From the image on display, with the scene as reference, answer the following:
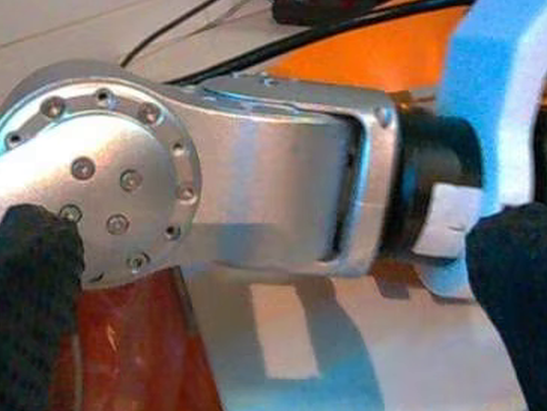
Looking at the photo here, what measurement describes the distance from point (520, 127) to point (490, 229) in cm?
8.0

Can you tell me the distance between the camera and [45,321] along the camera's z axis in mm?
87

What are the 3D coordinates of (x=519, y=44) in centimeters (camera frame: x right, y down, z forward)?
(6.5, -4.3, 16.1)

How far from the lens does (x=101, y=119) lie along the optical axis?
145 mm

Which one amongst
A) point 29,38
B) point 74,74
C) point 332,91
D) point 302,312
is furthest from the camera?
point 29,38

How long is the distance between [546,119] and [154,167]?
0.114 m

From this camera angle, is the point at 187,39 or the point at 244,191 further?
the point at 187,39

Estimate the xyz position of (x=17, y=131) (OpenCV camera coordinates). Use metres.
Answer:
(-0.063, -0.018, 0.144)

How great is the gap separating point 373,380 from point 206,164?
0.107 metres

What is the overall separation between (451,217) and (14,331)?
0.412 feet

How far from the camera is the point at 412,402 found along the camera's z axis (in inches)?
8.08

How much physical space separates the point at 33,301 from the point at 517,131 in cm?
13.4

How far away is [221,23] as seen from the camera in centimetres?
73.9

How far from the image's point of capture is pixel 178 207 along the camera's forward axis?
156 mm

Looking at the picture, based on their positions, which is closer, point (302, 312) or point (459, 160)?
point (459, 160)

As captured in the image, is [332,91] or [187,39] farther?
[187,39]

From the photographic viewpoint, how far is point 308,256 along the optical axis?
0.174m

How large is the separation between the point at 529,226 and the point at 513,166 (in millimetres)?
80

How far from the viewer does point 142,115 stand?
0.150 metres

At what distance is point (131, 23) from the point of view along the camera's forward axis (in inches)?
28.67

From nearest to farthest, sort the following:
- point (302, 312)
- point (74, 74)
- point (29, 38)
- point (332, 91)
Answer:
1. point (74, 74)
2. point (332, 91)
3. point (302, 312)
4. point (29, 38)

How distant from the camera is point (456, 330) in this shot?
0.226 m

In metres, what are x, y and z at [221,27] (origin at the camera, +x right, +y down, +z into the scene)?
(-0.065, -0.216, 0.721)
